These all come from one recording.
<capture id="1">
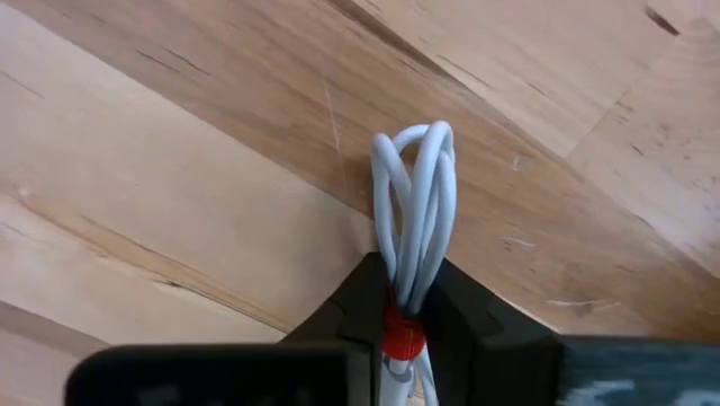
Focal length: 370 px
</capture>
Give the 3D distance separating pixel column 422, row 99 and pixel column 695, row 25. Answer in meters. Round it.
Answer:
Roughly 0.07 m.
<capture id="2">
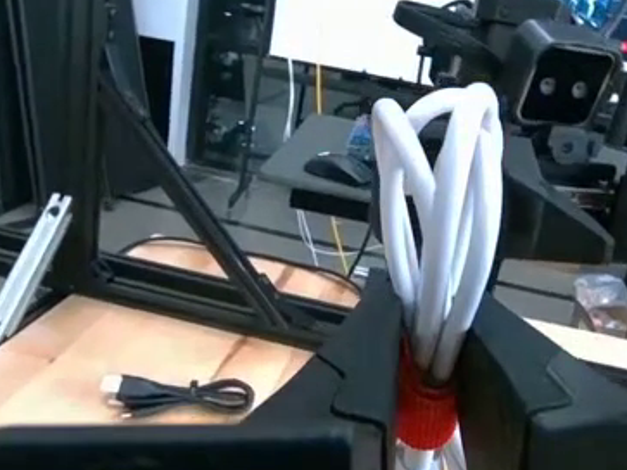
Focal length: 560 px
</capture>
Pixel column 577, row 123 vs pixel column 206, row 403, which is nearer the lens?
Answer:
Pixel column 577, row 123.
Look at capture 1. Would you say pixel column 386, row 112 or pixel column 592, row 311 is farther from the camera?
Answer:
Pixel column 592, row 311.
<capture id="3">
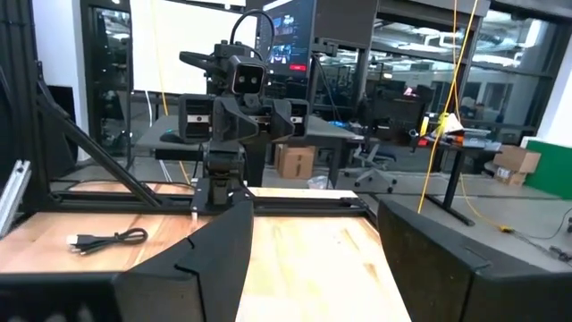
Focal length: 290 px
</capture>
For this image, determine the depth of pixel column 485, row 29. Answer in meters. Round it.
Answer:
Roughly 3.89 m.
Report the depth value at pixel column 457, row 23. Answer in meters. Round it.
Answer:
Roughly 3.56 m.
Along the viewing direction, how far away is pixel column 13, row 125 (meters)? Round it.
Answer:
Roughly 0.52 m.
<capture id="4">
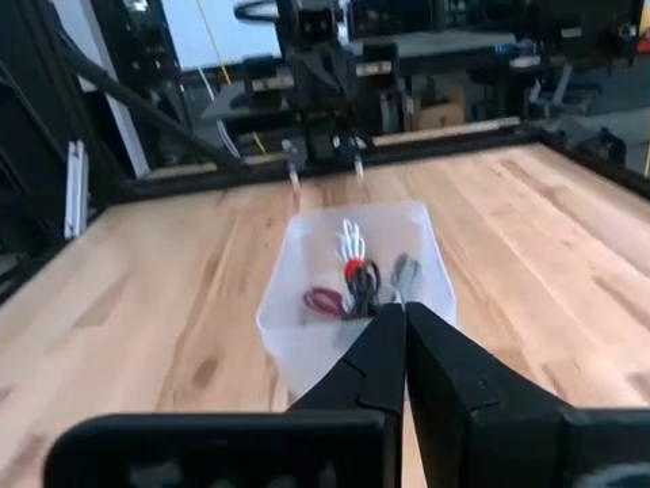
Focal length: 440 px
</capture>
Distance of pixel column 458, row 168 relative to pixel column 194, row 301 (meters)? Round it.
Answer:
Roughly 0.44 m.
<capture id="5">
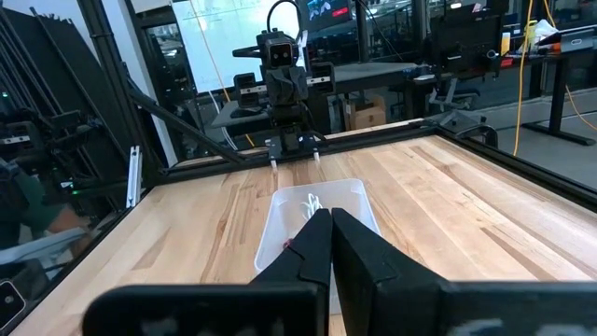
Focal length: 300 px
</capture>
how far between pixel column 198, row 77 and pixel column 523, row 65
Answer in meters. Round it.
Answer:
Roughly 2.82 m.
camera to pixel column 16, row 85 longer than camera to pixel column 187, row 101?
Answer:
Nope.
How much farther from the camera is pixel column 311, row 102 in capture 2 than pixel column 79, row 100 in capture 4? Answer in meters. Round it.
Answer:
2.38 m.
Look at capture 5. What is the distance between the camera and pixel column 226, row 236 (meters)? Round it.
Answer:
Roughly 0.47 m.
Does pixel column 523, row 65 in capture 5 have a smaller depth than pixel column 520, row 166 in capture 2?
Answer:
Nope.
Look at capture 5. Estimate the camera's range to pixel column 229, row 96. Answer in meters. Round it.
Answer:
Roughly 3.05 m.
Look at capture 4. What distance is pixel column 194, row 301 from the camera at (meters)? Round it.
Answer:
Roughly 0.44 m.
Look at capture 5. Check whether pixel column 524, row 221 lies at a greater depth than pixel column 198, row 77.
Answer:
Nope.
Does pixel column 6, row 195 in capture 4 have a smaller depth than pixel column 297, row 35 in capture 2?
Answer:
Yep.
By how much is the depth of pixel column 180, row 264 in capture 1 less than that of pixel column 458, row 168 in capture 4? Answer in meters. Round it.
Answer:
0.55 m.
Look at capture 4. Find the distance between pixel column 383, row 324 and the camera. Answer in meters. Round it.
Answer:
Roughly 0.09 m.
